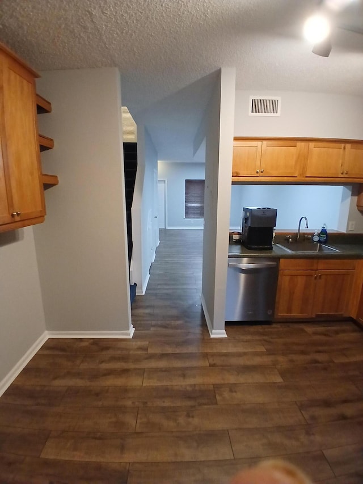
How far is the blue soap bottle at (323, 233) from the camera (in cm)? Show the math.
Opposite edges: (324, 223), (323, 243)
Physical size: about 26.6 cm
Apparent size = sqrt((324 - 323)^2 + (243 - 223)^2) = 20 px
Focal length: about 220 px
Depth = focal length * physical size / apparent size = 220 * 26.6 / 20 = 292.6 cm
